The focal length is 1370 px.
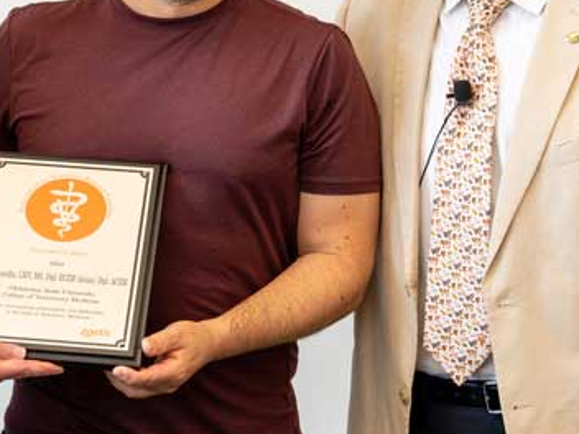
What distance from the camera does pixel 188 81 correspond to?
89.5 inches

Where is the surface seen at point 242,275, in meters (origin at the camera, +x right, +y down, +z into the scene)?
(-0.08, 0.10, 2.28)

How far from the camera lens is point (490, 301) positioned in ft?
7.10

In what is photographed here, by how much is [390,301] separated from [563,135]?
15.6 inches

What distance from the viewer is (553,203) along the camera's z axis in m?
2.15

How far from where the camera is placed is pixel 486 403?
2234mm

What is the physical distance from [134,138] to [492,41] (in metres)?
0.60

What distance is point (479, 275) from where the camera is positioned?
2200 mm

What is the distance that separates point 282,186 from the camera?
229 centimetres

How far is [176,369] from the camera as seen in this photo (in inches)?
81.7

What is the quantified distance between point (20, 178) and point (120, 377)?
37cm

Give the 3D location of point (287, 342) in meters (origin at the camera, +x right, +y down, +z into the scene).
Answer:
(0.00, 0.21, 2.31)

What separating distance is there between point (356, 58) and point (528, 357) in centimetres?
58

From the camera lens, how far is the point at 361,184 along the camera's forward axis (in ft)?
7.56

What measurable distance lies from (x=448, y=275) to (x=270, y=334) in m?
0.30

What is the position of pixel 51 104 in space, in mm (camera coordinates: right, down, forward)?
(-403, -191, 2309)

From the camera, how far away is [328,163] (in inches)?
90.6

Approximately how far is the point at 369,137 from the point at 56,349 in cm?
64
